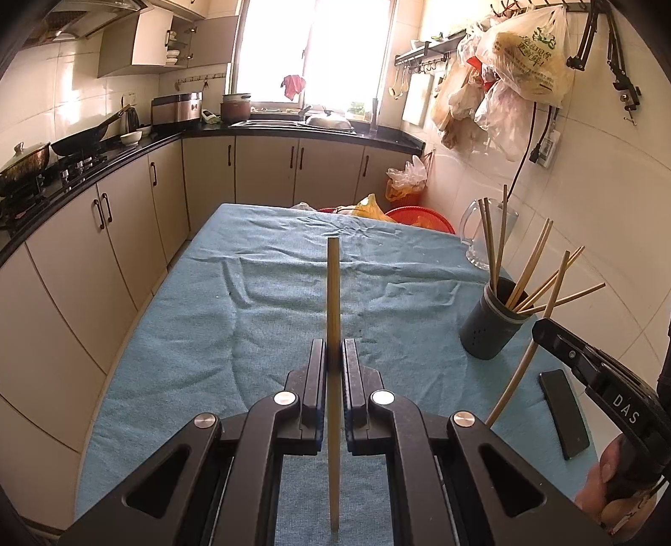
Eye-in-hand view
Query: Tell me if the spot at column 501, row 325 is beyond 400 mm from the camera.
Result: nope
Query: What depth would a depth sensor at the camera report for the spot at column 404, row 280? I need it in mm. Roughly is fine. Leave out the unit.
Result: 449
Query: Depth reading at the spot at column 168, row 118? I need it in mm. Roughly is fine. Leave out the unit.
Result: 1090
